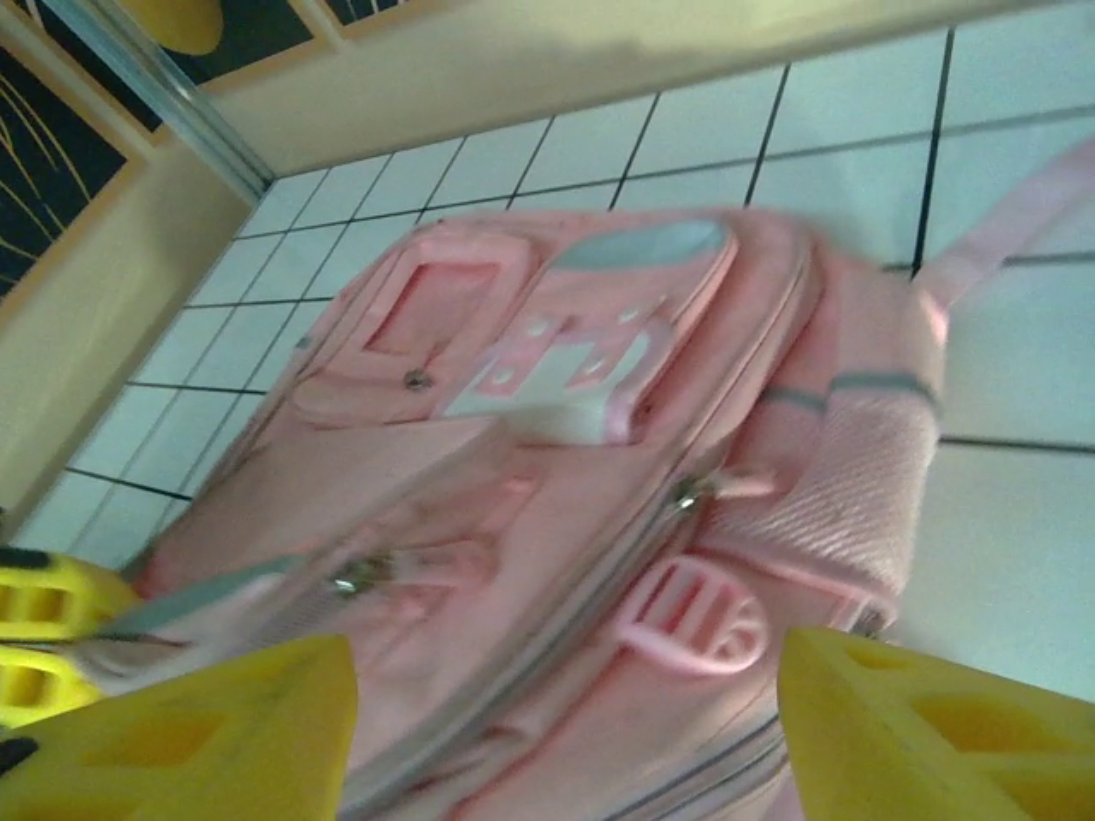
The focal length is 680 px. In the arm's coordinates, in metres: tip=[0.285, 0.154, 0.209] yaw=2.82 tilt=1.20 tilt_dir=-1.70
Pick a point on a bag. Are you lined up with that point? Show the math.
Bag: pixel (572, 454)
Where the gripper would land if lowered vertically: below the picture
Offset right in the picture: about -0.053 m
Offset up in the picture: about 0.136 m
Picture right, in the arm's axes = (cos(yaw), sin(yaw)) = (cos(2.82), sin(2.82)) = (-0.949, 0.316)
Picture up, in the arm's axes = (-sin(yaw), cos(yaw)) = (-0.316, -0.949)
Move = offset right * picture right + offset up * picture up = -0.053 * (-0.949, 0.316) + 0.136 * (-0.316, -0.949) = (0.007, -0.146) m
Target = tip + move = (0.285, 0.154) + (0.007, -0.146) = (0.292, 0.008) m
Length of the move = sqrt(0.007^2 + (-0.146)^2) = 0.146 m
Lined up (within 0.02 m)? 0.146 >= 0.02, so no
